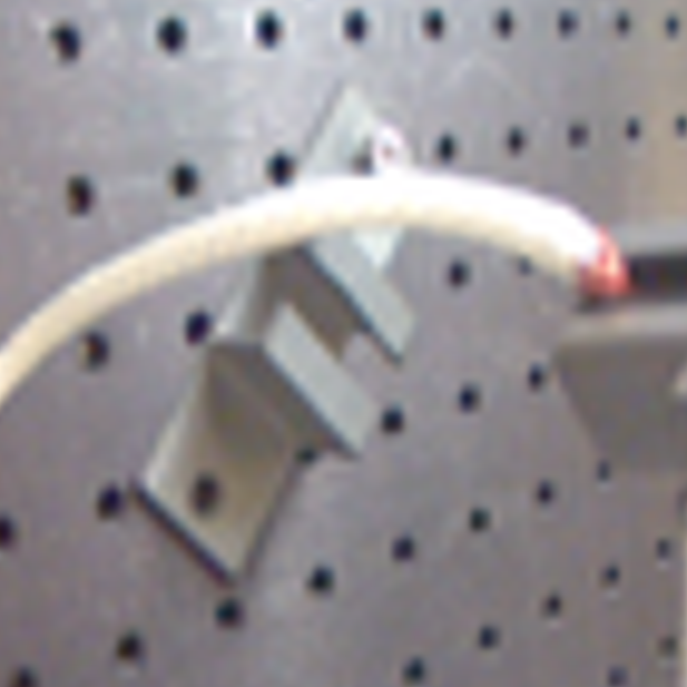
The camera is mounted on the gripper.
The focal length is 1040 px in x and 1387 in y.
From the lens, the fixture at <279, 397> is about twenty-two centimetres away.
From the lens, the point at <83, 132> is about twenty-one centimetres away.
From the lens, the point at <593, 407> is about thirteen centimetres away.
